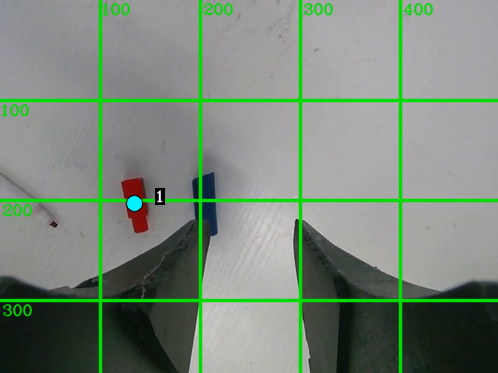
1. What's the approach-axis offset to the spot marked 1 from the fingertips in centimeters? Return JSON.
{"value_cm": 3}
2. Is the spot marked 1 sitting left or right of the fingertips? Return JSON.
{"value": "left"}
